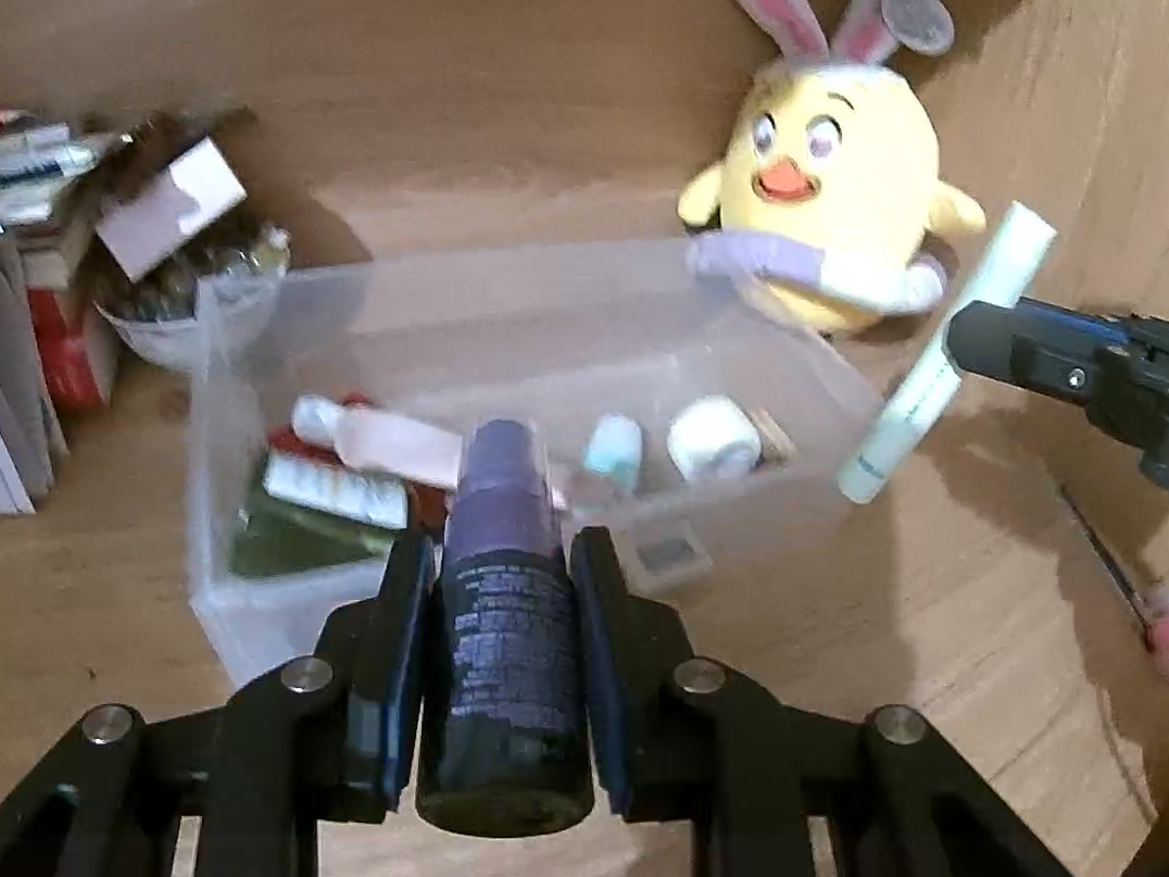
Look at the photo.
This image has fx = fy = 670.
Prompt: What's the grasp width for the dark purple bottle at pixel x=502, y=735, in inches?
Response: I'd say 0.8 inches.

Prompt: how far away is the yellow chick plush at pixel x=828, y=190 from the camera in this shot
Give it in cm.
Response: Somewhere near 34.1 centimeters.

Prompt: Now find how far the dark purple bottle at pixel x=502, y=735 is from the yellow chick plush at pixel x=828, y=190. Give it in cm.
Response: 35.7 centimeters

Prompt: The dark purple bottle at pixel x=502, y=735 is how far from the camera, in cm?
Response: 8.0 centimeters from the camera.

